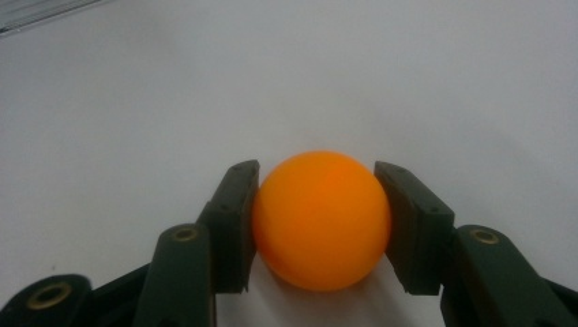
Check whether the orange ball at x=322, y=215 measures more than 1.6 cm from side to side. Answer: Yes.
